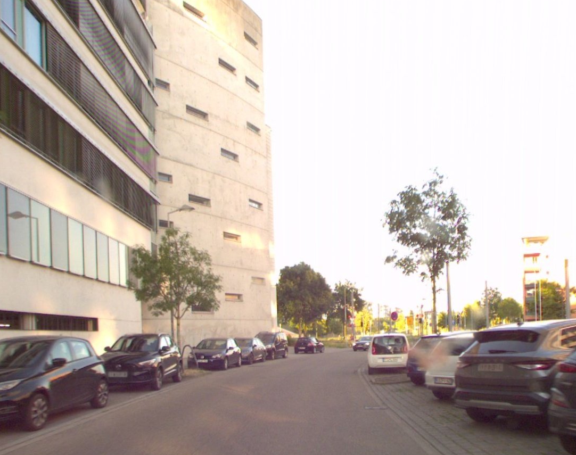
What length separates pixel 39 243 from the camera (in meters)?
18.8

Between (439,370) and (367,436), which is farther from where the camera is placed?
(439,370)

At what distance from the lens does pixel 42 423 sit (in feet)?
27.2

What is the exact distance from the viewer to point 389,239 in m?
18.2

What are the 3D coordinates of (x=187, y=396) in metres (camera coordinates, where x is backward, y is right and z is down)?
(-12.87, -2.61, 4.28)

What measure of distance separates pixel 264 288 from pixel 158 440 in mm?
35952

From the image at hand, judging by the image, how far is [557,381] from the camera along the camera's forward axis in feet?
17.4

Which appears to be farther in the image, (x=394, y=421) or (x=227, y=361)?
(x=227, y=361)

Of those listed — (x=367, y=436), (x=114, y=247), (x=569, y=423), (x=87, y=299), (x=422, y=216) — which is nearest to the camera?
(x=569, y=423)

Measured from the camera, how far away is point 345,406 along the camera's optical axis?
35.7 feet

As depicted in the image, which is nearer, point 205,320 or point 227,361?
point 227,361

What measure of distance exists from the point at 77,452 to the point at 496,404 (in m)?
5.93

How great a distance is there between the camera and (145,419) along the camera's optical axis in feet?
30.7

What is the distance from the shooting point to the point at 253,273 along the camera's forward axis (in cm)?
4224

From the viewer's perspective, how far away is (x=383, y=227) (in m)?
18.8

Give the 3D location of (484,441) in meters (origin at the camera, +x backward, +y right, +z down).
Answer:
(-6.66, 2.74, 2.91)

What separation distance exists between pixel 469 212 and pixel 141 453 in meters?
13.4

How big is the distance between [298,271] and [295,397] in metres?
55.0

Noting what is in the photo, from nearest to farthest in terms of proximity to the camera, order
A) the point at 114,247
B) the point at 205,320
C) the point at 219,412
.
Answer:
the point at 219,412 → the point at 114,247 → the point at 205,320

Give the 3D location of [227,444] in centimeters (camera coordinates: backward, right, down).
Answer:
(-702, -88, 304)

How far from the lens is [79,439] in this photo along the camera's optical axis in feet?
24.5

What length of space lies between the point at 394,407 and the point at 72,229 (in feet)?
52.5

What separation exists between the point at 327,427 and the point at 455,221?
1057 centimetres
